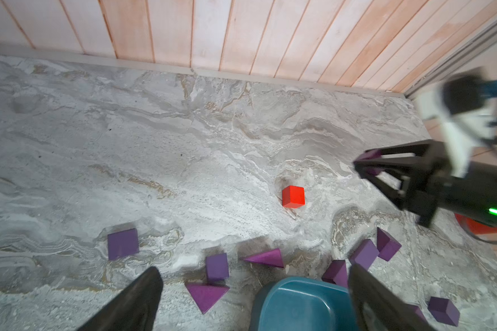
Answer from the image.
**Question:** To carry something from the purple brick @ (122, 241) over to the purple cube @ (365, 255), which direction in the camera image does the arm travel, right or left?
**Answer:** Right

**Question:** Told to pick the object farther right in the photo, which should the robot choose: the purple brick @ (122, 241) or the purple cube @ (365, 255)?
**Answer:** The purple cube

